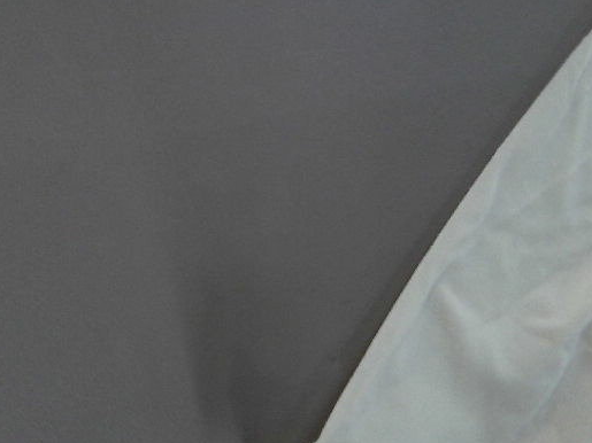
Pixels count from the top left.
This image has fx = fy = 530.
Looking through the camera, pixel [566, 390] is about 18.1 centimetres away.
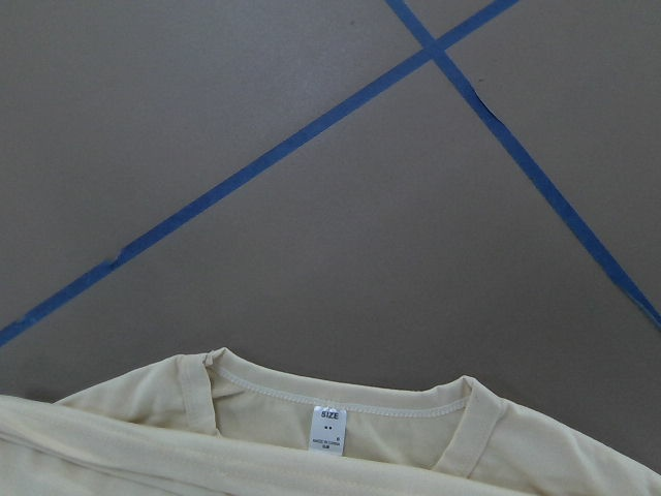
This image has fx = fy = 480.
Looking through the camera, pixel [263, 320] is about 30.9 centimetres away.
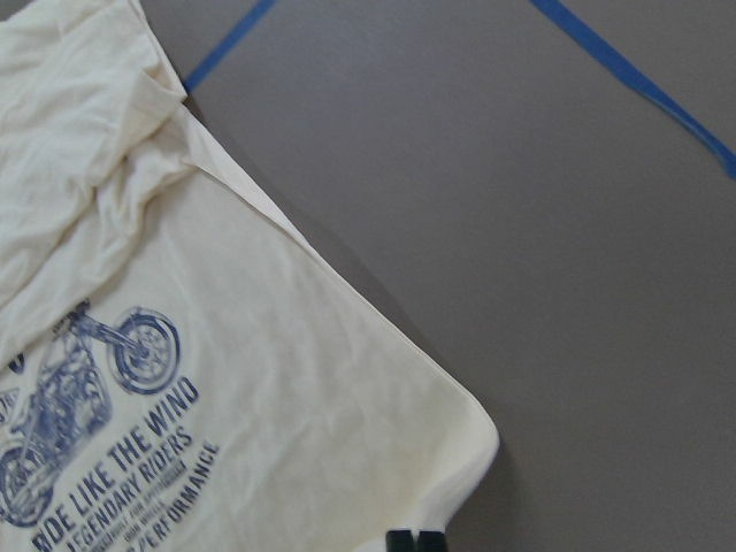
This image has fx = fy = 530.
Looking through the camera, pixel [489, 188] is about 28.5 centimetres away.
